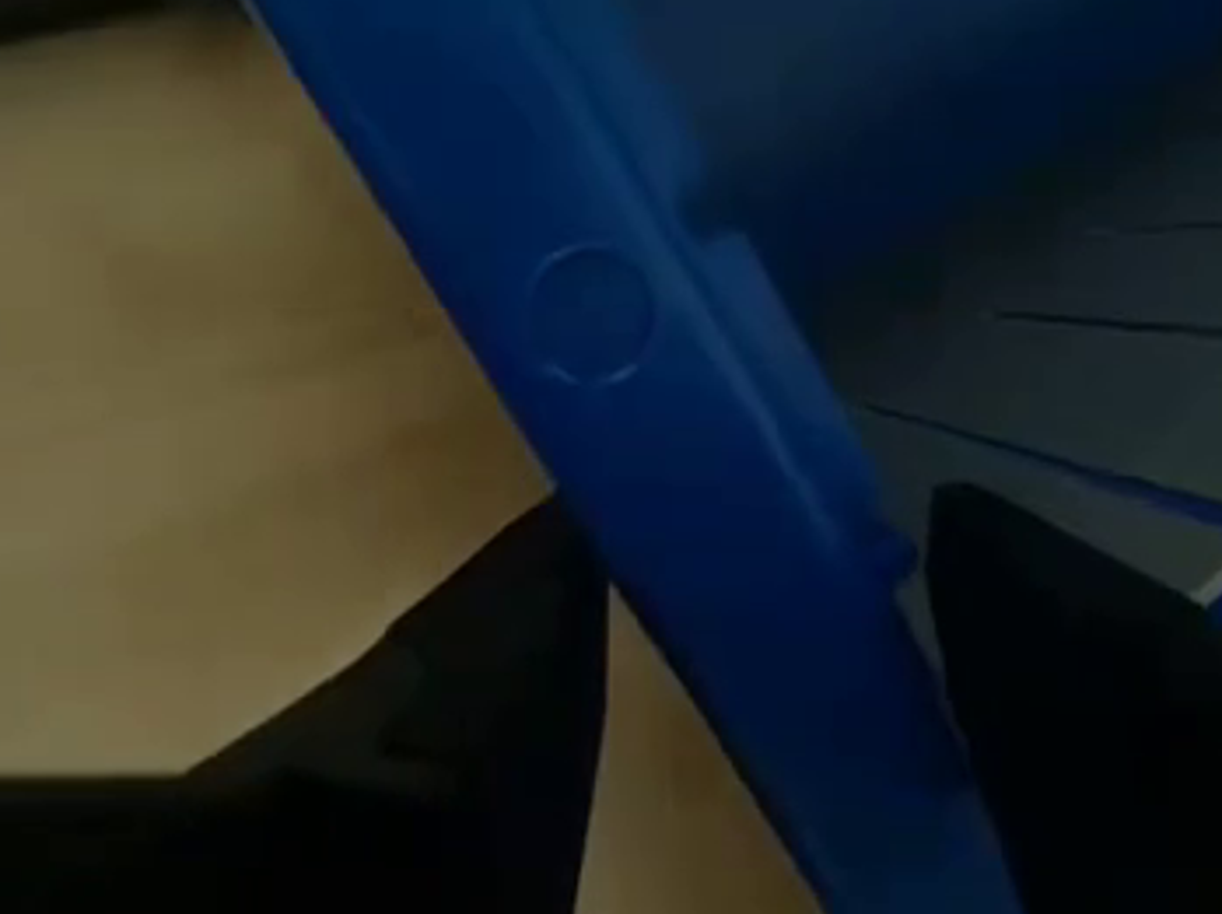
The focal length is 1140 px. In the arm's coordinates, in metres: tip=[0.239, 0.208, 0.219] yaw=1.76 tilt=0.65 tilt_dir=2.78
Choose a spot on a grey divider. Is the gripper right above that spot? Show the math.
Grey divider: at (1181, 551)
Spot straight below the gripper: (778, 530)
Offset right in the picture ≈ 0.037 m
Offset up in the picture ≈ -0.002 m
Picture right, in the arm's axes = (cos(yaw), sin(yaw)) = (cos(1.76), sin(1.76)) = (-0.188, 0.982)
Picture up, in the arm's axes = (-sin(yaw), cos(yaw)) = (-0.982, -0.188)
Move = offset right × picture right + offset up × picture up = 0.037 × (-0.188, 0.982) + (-0.002) × (-0.982, -0.188) = (-0.005, 0.037) m
Target = tip + move = (0.239, 0.208) + (-0.005, 0.037) = (0.234, 0.245) m
Distance to move = √((-0.005)² + 0.037²) = 0.037 m
Lined up (within 0.02 m)? 0.037 ≥ 0.02, so no
